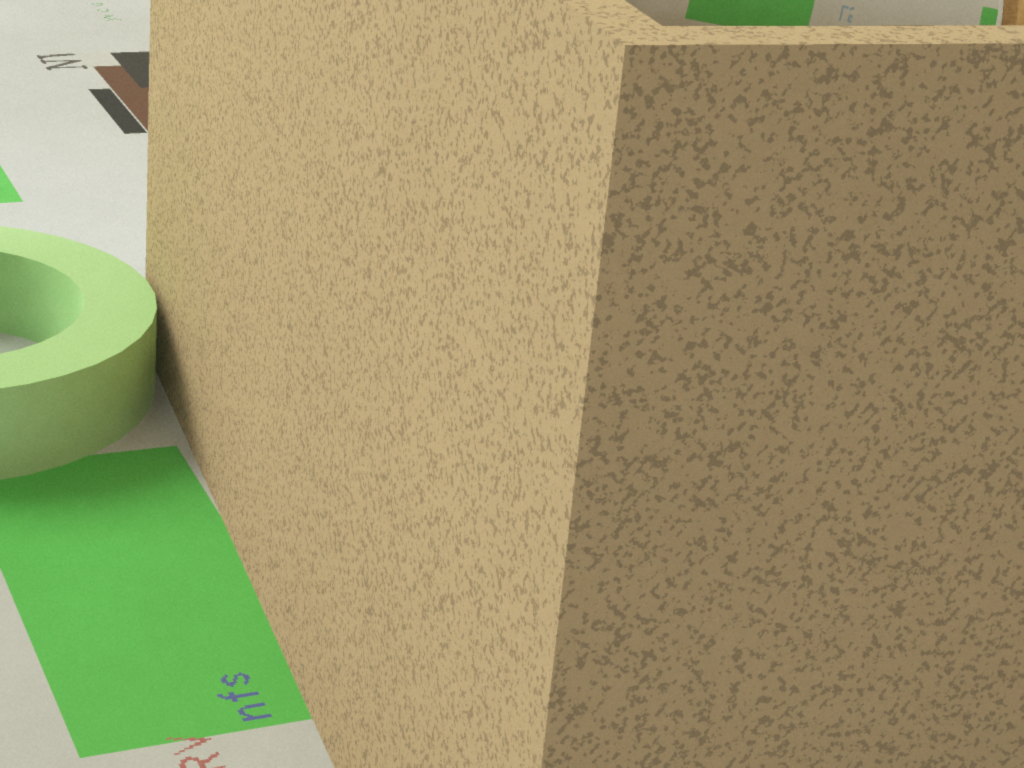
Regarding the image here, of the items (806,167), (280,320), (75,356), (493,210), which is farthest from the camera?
(75,356)

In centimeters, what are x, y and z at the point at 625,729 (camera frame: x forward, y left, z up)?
(28.6, -1.6, -4.8)

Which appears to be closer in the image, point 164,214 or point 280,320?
point 280,320

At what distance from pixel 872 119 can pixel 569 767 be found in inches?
3.88

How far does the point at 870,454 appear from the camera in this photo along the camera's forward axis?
0.918 ft

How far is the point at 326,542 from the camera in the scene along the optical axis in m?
0.388

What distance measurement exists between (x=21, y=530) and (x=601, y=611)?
227mm

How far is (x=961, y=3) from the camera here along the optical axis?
40.6 cm

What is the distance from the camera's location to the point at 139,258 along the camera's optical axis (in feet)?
2.045

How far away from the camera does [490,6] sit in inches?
11.19

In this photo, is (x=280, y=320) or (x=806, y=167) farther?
(x=280, y=320)

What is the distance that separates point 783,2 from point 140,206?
12.78 inches

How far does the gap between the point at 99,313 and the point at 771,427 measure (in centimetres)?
28.7

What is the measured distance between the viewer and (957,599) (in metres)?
0.297

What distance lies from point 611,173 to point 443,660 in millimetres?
105

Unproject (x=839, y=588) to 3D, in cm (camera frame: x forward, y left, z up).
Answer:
(28.8, -4.6, -2.9)

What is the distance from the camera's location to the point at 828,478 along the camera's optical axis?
27.9cm

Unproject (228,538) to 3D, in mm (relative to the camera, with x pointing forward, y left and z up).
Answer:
(471, 65, -36)

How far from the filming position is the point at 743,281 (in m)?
0.261

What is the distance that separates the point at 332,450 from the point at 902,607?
12.6 centimetres

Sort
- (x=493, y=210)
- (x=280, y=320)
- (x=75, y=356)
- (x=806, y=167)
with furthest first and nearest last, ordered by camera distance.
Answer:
(x=75, y=356), (x=280, y=320), (x=493, y=210), (x=806, y=167)

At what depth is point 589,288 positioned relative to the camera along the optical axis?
25.6 centimetres

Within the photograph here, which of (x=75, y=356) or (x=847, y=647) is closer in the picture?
(x=847, y=647)
